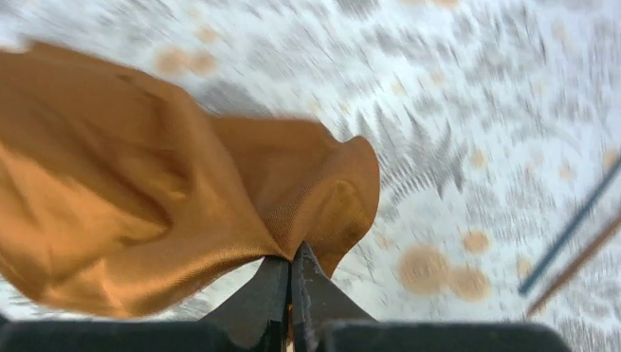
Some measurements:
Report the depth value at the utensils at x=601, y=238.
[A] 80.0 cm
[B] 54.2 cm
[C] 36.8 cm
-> [C] 36.8 cm
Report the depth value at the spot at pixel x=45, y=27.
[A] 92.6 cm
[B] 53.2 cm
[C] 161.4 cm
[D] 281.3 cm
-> [B] 53.2 cm
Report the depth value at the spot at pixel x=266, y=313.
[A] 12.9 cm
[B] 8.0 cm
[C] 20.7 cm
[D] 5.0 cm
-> [B] 8.0 cm
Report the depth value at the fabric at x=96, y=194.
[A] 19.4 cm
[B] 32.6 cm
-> [A] 19.4 cm
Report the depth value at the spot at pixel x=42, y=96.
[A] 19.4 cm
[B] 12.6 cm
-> [A] 19.4 cm
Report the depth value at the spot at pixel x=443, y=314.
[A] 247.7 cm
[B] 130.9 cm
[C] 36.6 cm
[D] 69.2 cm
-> [C] 36.6 cm
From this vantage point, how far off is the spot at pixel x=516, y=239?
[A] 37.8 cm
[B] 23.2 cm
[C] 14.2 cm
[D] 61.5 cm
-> [A] 37.8 cm
